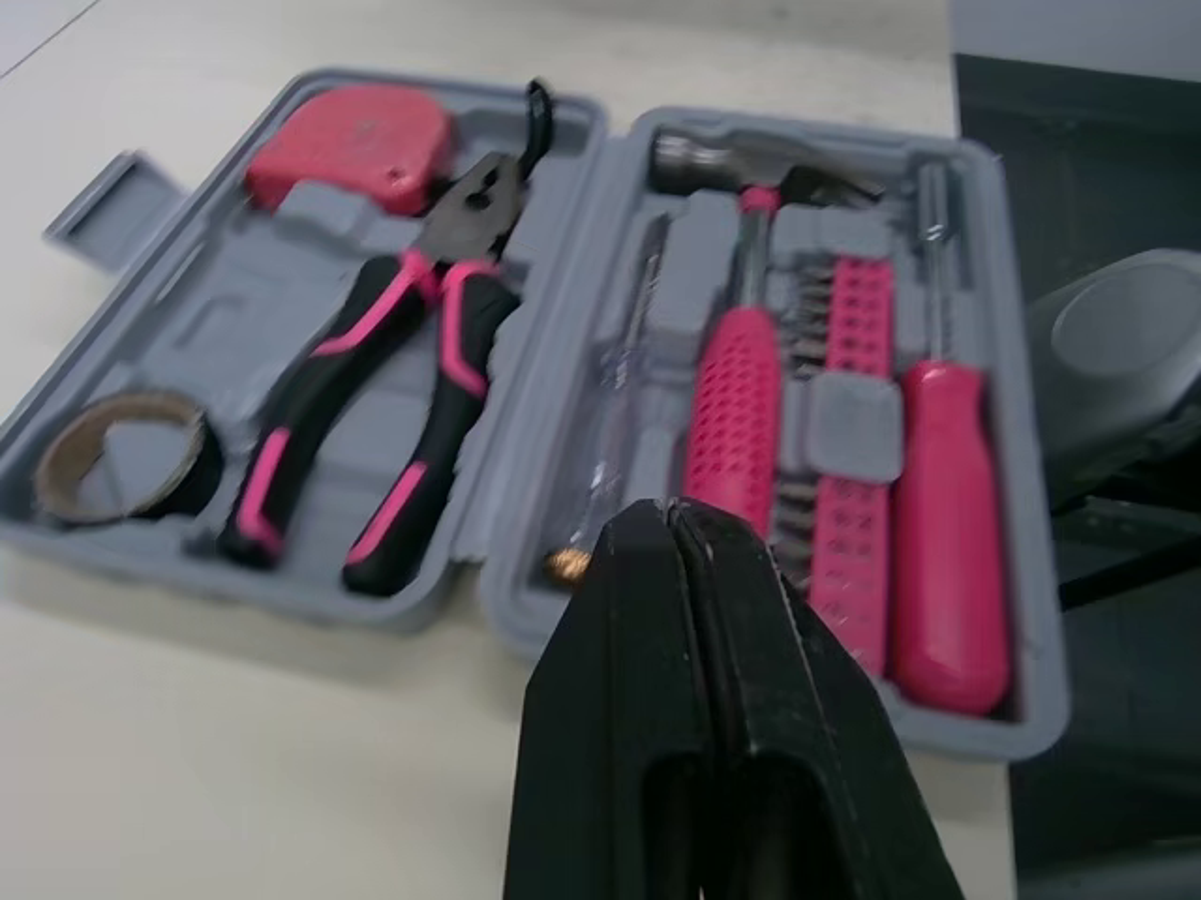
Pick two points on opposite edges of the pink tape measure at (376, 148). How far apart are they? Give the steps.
Actual size: about 6.3 cm
Edge pixels: (265, 143), (452, 153)
Apparent size = sqrt((452 - 265)^2 + (153 - 143)^2) = 187 px
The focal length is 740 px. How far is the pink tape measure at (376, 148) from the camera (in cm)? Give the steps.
Distance = focal length * actual size / apparent size = 740 * 6.3 / 187 = 24.9 cm
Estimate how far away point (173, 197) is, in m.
0.235
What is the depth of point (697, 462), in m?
0.184
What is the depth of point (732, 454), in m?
0.182
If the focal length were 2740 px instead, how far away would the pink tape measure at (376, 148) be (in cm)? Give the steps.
Distance = focal length * actual size / apparent size = 2740 * 6.3 / 187 = 92.3 cm
